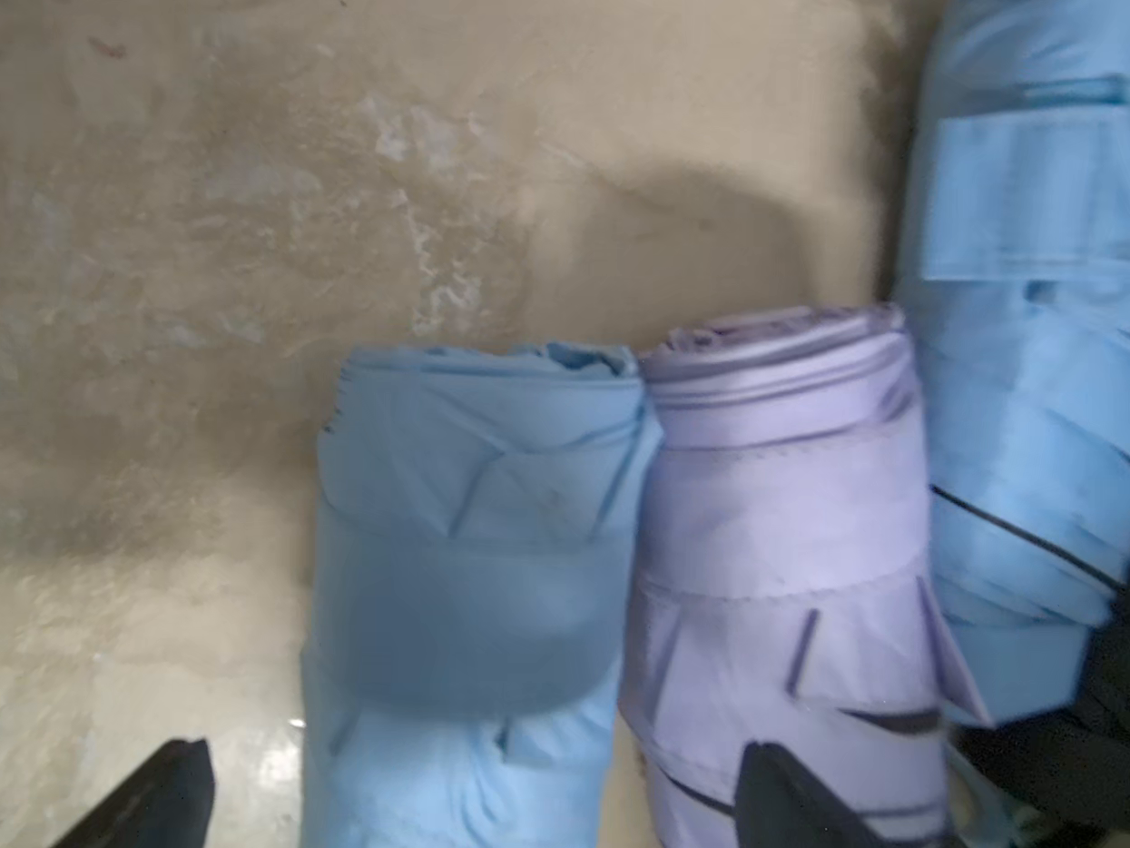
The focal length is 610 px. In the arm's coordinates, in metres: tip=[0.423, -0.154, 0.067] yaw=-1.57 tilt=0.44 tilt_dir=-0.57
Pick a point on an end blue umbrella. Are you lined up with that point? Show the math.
End blue umbrella: pixel (464, 558)
Going straight down, the gripper lands at: (476, 763)
Offset right in the image: about -0.002 m
Offset up in the image: about 0.032 m
Image right, in the arm's axes = (cos(yaw), sin(yaw)) = (cos(-1.57), sin(-1.57)) = (0.001, -1.000)
Image up, in the arm's axes = (-sin(yaw), cos(yaw)) = (1.000, 0.001)
Move = offset right * image right + offset up * image up = -0.002 * (0.001, -1.000) + 0.032 * (1.000, 0.001) = (0.032, 0.002) m
New position = tip + move = (0.423, -0.154) + (0.032, 0.002) = (0.455, -0.152) m
Distance to move = sqrt(0.032^2 + 0.002^2) = 0.032 m
Lined up (within 0.02 m)? 0.032 >= 0.02, so no
